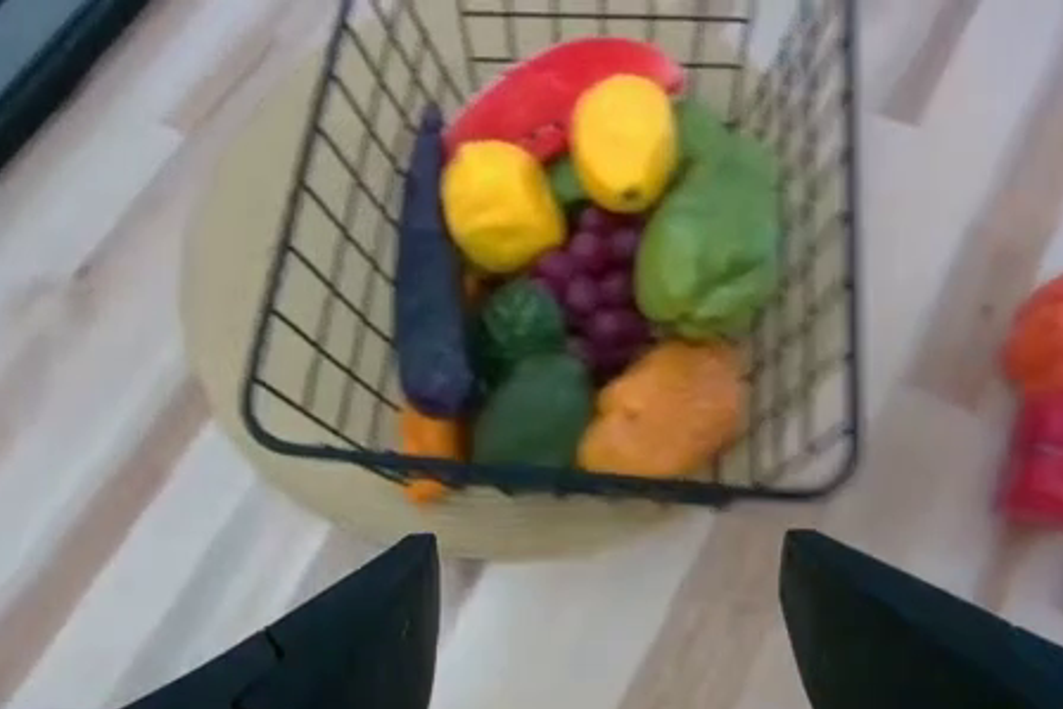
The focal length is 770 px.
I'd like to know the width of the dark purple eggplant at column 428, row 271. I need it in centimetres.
Approximately 2.9 centimetres.
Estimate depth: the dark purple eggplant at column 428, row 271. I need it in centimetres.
The dark purple eggplant at column 428, row 271 sits about 36.0 centimetres away.
